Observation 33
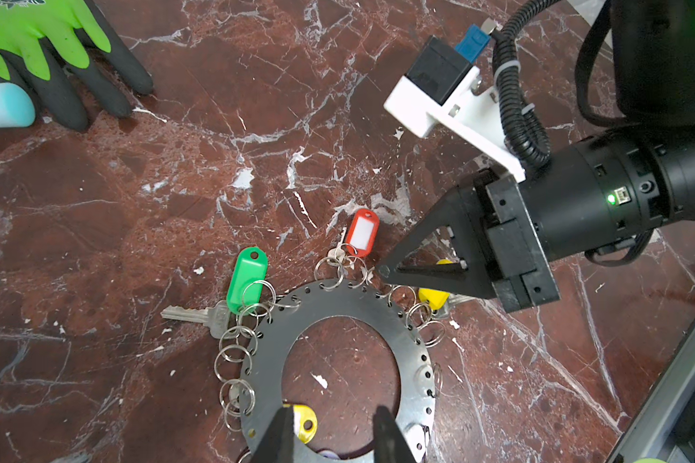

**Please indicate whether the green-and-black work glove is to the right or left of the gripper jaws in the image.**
Left.

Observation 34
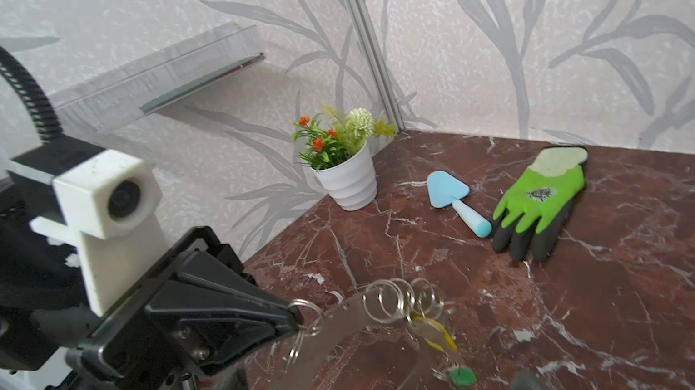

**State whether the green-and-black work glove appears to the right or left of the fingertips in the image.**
Right.

